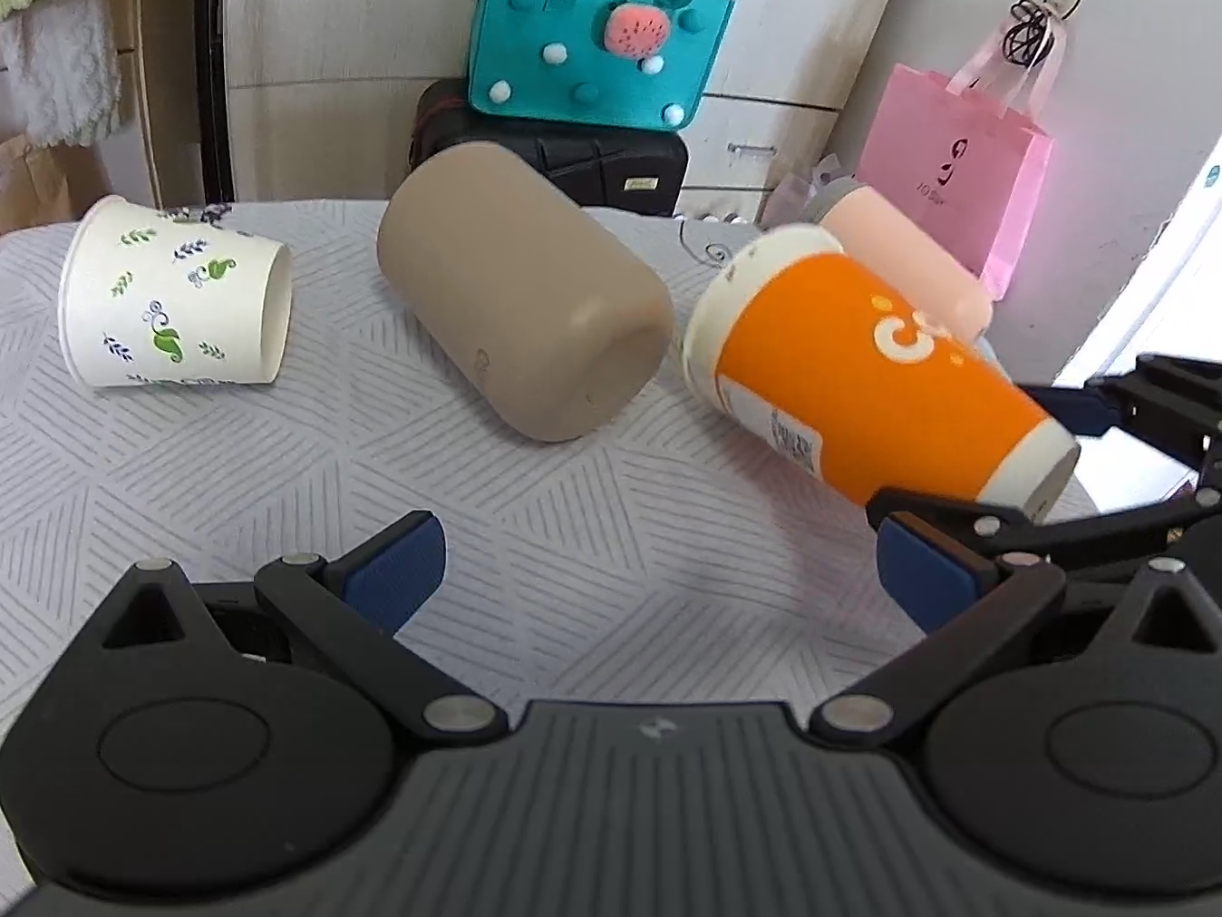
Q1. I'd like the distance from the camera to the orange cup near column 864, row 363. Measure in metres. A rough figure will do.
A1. 0.20 m

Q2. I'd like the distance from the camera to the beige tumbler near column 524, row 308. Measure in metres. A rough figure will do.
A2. 0.22 m

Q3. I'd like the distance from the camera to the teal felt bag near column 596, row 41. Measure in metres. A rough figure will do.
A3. 0.72 m

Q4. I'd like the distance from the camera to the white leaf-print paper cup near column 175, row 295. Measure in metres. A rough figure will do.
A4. 0.19 m

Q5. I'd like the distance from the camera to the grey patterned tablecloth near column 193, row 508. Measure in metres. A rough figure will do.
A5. 0.19 m

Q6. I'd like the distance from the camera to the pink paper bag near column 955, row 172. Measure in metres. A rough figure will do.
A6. 0.89 m

